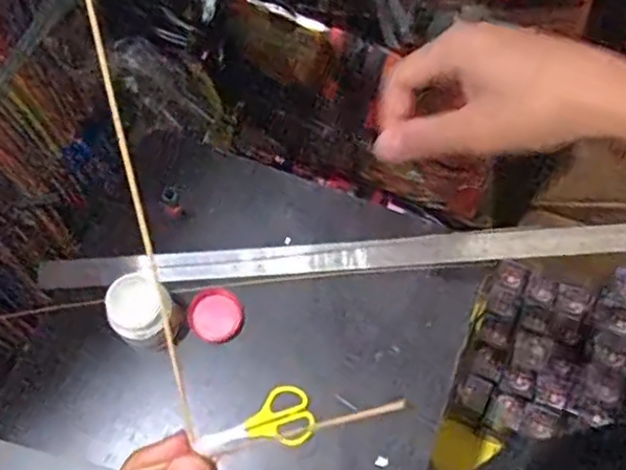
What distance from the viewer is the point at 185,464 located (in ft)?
0.89

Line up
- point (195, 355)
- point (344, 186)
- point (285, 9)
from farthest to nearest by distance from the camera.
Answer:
1. point (344, 186)
2. point (285, 9)
3. point (195, 355)

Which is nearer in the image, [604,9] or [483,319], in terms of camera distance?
[483,319]

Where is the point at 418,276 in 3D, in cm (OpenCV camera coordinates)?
(10.8, 4.2, 68.8)

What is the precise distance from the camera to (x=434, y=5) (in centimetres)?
64.2

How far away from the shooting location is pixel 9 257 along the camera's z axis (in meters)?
0.73

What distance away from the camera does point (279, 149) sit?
1104 millimetres

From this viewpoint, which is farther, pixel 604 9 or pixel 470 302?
pixel 604 9

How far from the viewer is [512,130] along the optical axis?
35.8 centimetres

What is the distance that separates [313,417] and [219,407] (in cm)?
8.8

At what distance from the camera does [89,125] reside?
2.587 feet

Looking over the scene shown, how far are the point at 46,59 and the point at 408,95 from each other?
457 mm

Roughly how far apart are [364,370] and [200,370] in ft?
0.52

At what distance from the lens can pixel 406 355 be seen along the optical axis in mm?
663

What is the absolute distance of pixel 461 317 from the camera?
671 millimetres

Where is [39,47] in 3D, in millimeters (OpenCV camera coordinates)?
(-281, -193, 675)

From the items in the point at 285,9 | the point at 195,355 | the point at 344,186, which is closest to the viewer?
the point at 195,355

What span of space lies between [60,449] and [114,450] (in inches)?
2.11

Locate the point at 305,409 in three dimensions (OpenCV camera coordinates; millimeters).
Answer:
(-7, 164, 629)

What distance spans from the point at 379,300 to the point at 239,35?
1.253ft

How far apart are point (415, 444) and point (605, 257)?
27.1cm

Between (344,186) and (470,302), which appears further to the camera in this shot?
(344,186)

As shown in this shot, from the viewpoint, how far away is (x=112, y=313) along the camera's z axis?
58.7 cm
